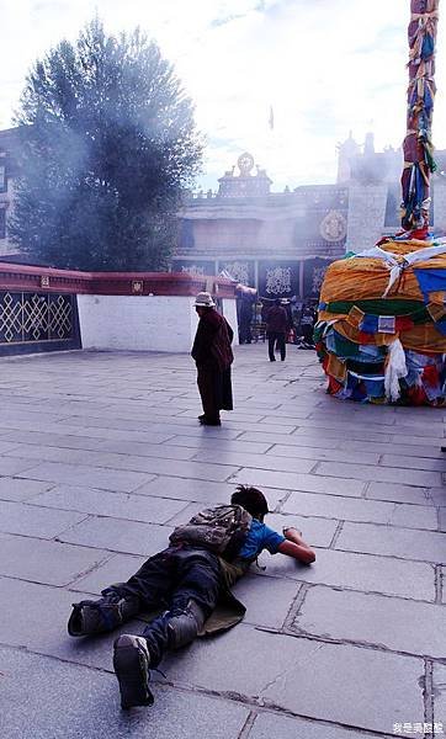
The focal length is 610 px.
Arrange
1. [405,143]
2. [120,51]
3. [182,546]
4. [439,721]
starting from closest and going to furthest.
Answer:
[439,721] → [182,546] → [405,143] → [120,51]

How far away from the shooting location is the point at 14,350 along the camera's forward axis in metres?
13.9

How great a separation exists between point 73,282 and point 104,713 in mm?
15024

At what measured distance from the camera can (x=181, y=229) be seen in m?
29.5

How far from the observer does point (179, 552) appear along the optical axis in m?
2.69

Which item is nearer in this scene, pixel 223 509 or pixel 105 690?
pixel 105 690

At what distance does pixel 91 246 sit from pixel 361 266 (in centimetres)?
1327

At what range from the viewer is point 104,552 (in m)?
3.18

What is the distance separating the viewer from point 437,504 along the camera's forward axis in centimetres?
404

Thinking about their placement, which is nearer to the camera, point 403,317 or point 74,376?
point 403,317

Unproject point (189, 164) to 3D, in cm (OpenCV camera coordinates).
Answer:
(-117, -706, 2108)

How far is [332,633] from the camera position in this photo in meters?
2.43

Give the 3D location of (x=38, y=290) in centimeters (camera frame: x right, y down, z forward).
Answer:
(-438, -189, 1455)

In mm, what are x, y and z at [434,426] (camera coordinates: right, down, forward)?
(2365, 641, 6855)

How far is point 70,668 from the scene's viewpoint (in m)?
2.17

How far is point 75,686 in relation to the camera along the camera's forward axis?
2.08m

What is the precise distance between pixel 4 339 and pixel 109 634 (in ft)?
39.6

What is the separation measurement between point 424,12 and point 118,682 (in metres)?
11.4

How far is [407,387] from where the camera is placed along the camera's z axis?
8.23 metres

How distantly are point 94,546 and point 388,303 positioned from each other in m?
6.05

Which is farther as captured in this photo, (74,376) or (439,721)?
(74,376)

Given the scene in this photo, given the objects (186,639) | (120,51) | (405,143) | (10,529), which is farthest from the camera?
(120,51)

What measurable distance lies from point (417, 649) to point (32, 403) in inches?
255
